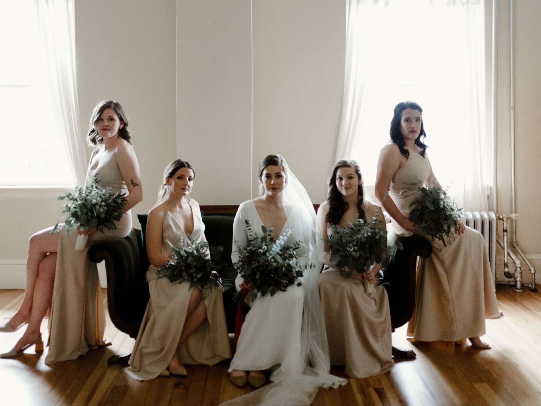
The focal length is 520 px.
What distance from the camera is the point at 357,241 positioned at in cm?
335

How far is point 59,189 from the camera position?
17.1 feet

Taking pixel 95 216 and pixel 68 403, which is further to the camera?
pixel 95 216

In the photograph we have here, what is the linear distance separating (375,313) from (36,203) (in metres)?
3.65

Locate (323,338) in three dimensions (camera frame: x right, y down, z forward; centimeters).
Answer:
(34, 86, 330)

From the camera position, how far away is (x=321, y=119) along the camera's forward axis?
5.13 m

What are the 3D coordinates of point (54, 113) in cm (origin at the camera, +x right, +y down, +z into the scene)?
(-215, -88, 511)

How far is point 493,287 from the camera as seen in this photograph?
12.3 ft

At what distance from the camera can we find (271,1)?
16.5 feet

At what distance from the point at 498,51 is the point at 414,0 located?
0.97m

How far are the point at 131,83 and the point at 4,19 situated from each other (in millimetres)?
1448

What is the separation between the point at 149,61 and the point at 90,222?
223cm

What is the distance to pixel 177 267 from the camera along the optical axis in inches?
133

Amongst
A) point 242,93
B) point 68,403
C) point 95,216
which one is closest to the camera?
point 68,403

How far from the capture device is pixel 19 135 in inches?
208

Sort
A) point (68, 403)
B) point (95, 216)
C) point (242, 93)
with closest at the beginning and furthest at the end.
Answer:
point (68, 403), point (95, 216), point (242, 93)

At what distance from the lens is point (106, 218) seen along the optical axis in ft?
11.4

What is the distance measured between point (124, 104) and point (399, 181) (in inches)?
111

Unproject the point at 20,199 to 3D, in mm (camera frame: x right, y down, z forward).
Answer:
(-2543, -33, 5234)

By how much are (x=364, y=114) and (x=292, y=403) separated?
3138 mm

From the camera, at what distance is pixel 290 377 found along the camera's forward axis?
10.1ft

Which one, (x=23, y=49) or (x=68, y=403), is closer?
(x=68, y=403)

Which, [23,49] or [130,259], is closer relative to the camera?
[130,259]
